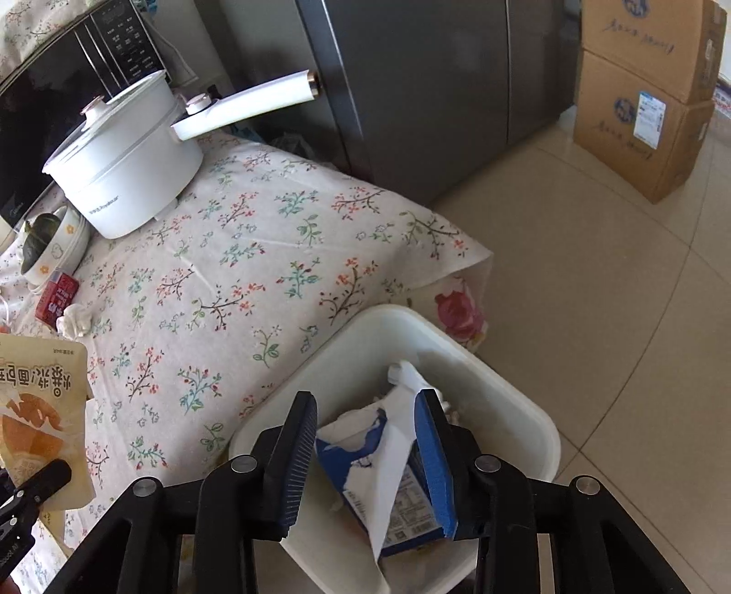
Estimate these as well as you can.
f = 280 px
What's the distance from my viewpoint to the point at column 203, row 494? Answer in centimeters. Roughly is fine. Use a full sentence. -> The distance from the camera to the point at column 203, row 494 is 6 cm.
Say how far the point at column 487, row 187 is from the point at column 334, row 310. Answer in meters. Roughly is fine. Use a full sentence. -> The vector from the point at column 487, row 187 to the point at column 334, row 310 has a length of 0.62 m.
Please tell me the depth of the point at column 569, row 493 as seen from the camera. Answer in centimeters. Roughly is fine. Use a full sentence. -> Seen from the camera, the point at column 569, row 493 lies at a depth of 6 cm.
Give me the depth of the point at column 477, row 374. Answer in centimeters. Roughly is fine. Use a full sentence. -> The distance from the camera to the point at column 477, row 374 is 26 cm.
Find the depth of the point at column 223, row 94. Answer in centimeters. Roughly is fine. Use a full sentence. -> The camera is separated from the point at column 223, row 94 by 73 cm.
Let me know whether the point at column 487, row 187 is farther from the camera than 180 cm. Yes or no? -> No.
